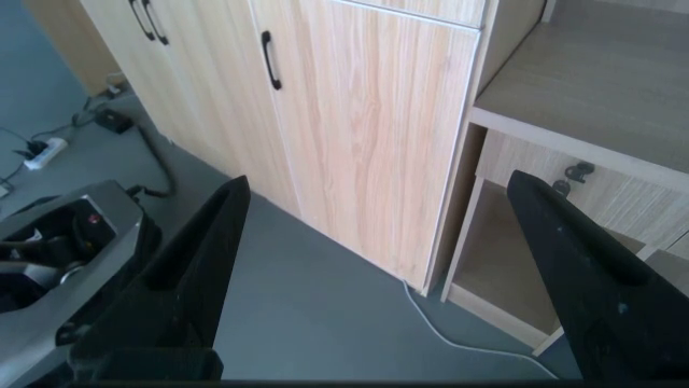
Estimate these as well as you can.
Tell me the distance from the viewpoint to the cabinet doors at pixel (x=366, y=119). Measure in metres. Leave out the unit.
0.664

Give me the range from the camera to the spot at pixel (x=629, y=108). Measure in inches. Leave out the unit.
19.8

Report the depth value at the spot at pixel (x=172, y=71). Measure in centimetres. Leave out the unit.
97.6

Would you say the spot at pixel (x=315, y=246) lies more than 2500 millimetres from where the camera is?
no

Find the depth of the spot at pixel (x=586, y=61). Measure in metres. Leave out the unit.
0.577

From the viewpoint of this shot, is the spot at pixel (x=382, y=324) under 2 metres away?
yes

